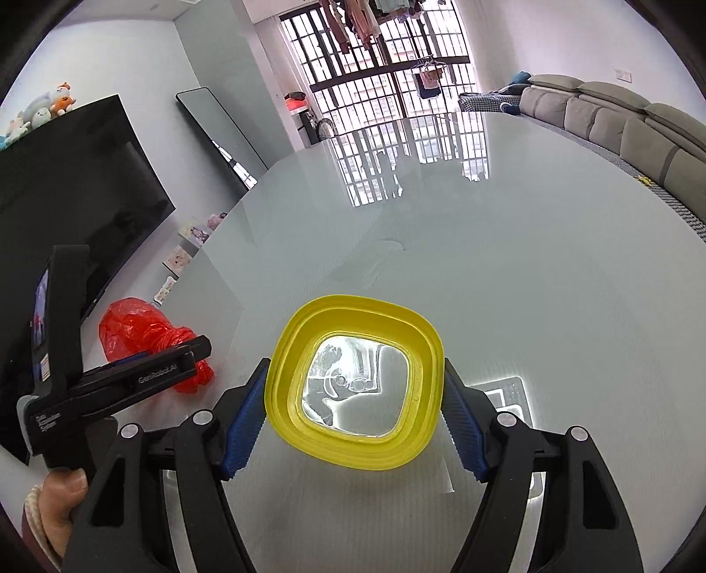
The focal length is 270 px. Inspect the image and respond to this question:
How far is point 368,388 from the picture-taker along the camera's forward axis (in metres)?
0.17

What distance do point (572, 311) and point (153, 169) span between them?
5.801 ft

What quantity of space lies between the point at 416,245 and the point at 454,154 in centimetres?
29.5

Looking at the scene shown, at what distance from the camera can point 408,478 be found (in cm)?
12.1

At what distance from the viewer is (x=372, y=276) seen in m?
0.25

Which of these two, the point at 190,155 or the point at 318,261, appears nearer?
the point at 318,261

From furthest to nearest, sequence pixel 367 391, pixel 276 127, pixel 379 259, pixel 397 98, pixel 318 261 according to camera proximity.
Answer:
pixel 397 98
pixel 276 127
pixel 318 261
pixel 379 259
pixel 367 391

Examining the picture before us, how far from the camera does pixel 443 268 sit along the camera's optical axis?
22.5 centimetres

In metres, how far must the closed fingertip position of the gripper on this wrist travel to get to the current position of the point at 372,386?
0.04

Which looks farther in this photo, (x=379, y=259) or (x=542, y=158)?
(x=542, y=158)

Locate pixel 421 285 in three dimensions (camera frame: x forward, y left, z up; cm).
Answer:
(21.9, -5.5, 1.3)

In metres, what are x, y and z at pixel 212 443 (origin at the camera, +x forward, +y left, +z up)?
(0.066, 0.043, -0.043)

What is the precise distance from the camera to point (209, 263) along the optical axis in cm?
40.0

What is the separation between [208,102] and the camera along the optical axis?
1422mm

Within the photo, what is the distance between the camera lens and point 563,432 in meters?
0.10

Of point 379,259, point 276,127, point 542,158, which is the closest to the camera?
point 379,259

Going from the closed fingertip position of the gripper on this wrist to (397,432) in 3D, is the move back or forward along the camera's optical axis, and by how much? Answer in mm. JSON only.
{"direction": "back", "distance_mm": 29}

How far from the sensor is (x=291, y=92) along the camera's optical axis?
2.35 m

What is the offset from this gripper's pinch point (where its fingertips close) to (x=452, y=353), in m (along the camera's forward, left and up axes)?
(0.038, -0.063, 0.002)

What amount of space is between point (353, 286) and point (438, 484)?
17.6 cm

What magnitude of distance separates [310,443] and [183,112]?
2200 mm

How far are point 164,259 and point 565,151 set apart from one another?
1.63 m

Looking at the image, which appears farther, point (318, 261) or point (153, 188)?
point (153, 188)

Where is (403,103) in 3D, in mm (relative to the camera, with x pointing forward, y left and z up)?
(2926, -668, 2687)

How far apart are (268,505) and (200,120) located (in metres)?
2.10

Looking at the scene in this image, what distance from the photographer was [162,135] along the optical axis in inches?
44.07

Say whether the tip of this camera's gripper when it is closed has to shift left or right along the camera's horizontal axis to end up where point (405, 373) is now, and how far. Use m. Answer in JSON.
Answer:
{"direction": "right", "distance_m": 0.032}
